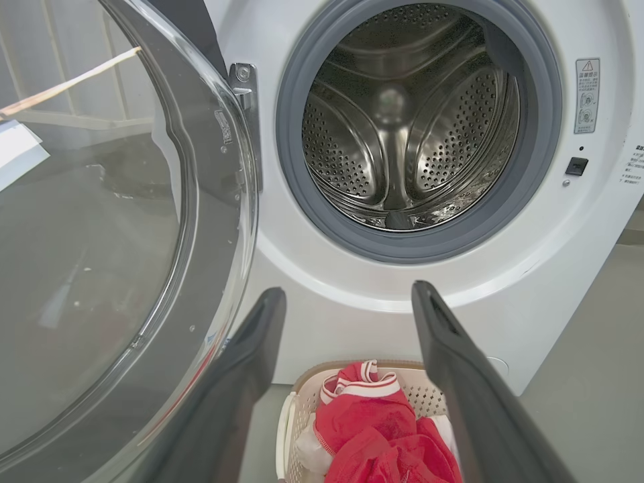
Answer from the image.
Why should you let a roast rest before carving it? Resting helps the meat hold on to its juices, so it stays moist when sliced.
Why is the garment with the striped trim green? It isn't green; it's red with white trim.
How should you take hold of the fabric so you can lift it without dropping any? Pinch a thick bunch of it firmly and lift slowly so that no loose part slips out or snags.
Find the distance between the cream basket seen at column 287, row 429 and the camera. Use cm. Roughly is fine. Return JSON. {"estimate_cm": 41}
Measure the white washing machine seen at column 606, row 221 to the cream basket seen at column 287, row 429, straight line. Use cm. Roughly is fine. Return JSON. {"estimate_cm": 49}
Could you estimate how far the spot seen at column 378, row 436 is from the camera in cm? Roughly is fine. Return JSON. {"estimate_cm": 36}
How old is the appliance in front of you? I can't tell its age from the photo.
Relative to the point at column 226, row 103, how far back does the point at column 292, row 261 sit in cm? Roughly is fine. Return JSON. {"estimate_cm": 26}
